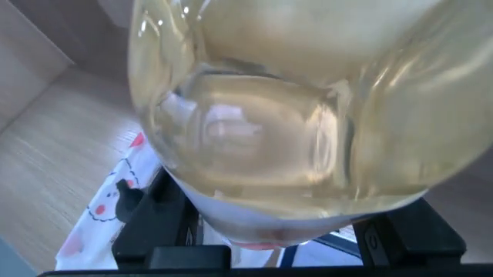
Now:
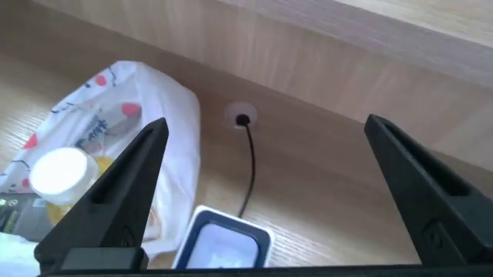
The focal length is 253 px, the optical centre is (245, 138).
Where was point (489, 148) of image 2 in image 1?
out of view
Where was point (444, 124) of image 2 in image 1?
out of view
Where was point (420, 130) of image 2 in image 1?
out of view
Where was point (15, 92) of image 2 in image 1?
[112, 113]
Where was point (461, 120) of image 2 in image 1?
out of view
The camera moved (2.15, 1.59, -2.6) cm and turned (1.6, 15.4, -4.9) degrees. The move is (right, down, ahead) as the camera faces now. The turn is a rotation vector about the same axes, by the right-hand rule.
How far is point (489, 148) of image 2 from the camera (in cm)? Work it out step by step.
Match in image 1: out of view, so can't triangulate
Depth by eye ~ 36.8 cm
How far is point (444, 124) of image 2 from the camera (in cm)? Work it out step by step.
Match in image 1: out of view, so can't triangulate
Depth by eye ~ 37.0 cm
